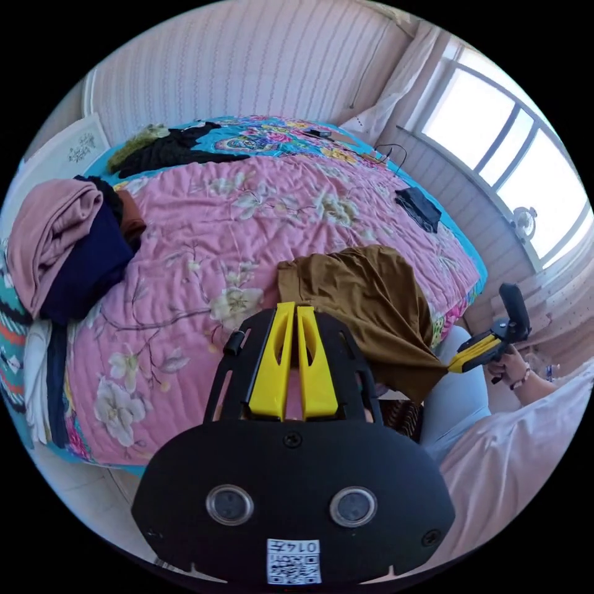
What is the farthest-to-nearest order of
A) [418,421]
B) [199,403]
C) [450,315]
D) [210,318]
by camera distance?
1. [450,315]
2. [418,421]
3. [210,318]
4. [199,403]

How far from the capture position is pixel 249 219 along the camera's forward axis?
0.391m

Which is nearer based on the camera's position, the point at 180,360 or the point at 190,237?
the point at 180,360

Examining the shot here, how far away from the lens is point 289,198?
464mm

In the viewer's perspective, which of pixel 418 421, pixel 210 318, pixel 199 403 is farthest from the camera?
pixel 418 421

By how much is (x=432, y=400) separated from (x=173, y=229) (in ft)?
2.554

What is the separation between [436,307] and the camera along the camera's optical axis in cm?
42.4

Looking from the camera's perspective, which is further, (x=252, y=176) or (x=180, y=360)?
(x=252, y=176)

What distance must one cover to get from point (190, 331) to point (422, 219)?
94.8 cm

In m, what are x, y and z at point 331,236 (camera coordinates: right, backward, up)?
(0.089, -0.436, 0.177)

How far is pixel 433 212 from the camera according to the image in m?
0.698

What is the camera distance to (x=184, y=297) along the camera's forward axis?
0.270m

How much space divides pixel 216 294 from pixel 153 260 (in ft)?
0.582

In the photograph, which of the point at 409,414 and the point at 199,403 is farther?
the point at 409,414

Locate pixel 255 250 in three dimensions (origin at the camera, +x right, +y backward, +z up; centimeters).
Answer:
(-9.2, -35.5, 11.2)

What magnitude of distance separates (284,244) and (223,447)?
15.19 inches

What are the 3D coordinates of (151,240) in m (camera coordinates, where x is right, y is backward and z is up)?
(-0.338, -0.301, 0.144)

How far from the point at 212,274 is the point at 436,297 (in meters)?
0.602

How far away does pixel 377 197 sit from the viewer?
603 millimetres

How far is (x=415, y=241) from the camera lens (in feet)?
1.722

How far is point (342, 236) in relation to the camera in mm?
446

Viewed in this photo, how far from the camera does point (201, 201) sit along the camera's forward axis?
14.87 inches

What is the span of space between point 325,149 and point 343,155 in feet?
0.367
